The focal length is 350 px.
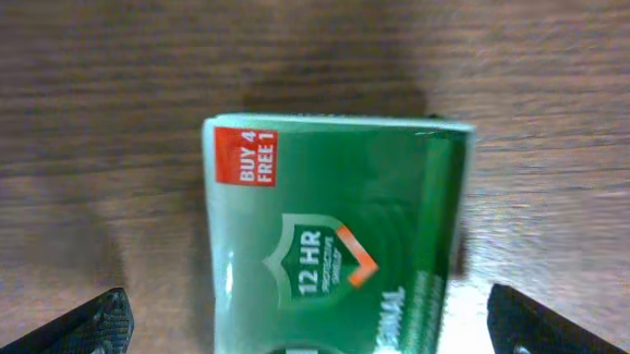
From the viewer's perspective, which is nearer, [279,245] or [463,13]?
[279,245]

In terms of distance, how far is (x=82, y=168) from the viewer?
96 mm

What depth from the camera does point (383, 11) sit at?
91 mm

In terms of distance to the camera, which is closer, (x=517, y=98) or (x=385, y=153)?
(x=385, y=153)

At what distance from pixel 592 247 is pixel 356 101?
8.5 centimetres

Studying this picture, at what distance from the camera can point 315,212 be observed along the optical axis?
7.2cm

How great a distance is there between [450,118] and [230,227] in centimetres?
6.6

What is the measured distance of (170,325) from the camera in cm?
10.8

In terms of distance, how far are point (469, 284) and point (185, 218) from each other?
0.087m

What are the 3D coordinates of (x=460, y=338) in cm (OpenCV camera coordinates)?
(4.6, 5.1, 11.4)

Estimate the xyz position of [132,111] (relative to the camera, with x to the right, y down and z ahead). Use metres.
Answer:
(-0.049, -0.018, 0.093)

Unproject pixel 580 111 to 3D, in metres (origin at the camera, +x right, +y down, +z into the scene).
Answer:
(0.074, -0.018, 0.101)

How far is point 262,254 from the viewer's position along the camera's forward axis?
0.240 ft

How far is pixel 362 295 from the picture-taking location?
0.249ft

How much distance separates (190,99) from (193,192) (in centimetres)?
2.6

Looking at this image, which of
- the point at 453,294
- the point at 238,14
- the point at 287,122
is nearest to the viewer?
the point at 287,122

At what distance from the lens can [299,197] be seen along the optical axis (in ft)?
0.233

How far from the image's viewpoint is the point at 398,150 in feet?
0.231

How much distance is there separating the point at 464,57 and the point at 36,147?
0.391ft

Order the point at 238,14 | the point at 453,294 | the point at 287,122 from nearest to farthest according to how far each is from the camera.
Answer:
the point at 287,122 → the point at 238,14 → the point at 453,294

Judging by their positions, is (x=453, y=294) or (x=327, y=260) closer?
(x=327, y=260)

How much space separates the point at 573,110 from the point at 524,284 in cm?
5.3

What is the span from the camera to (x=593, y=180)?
0.344ft
